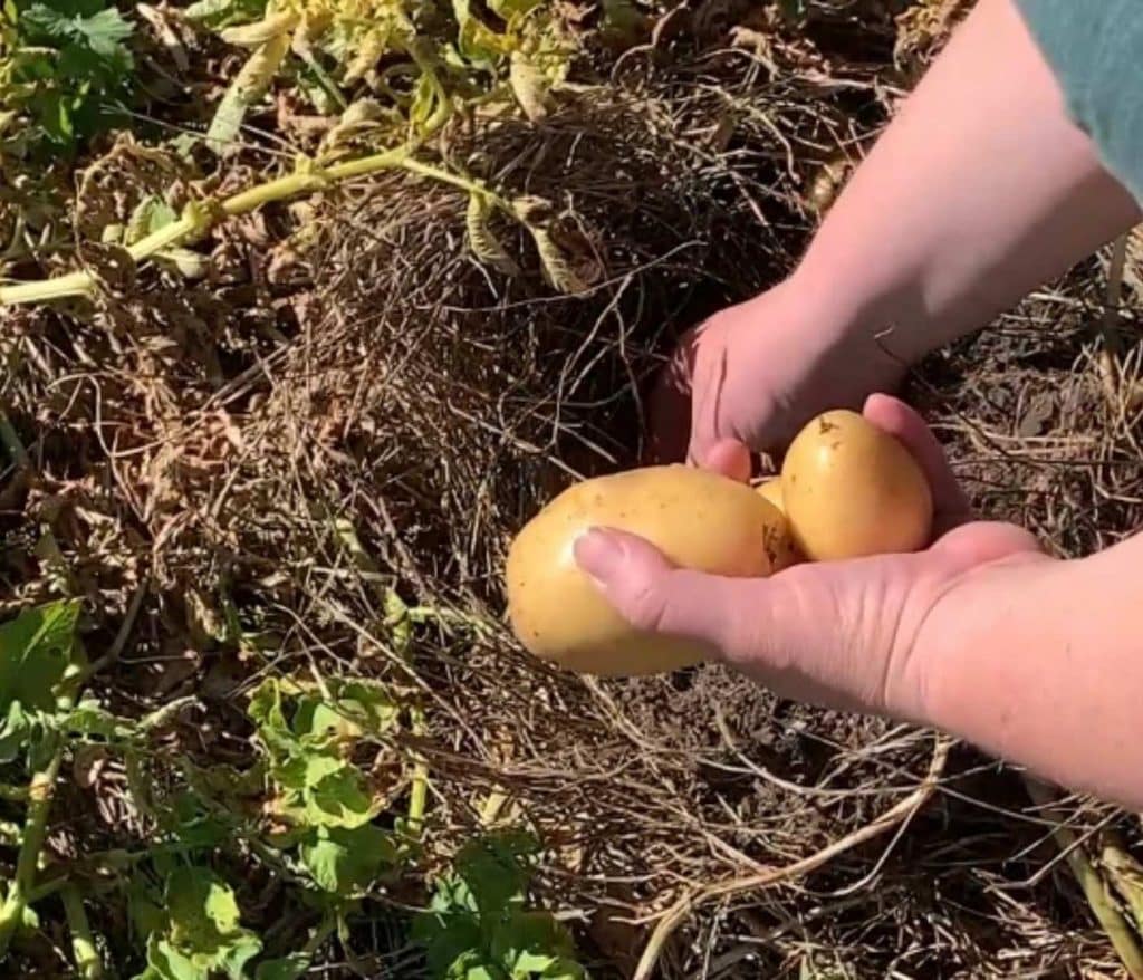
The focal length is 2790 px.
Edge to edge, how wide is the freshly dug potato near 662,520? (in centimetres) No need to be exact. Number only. 7
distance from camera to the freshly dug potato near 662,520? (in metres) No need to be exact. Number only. 0.99
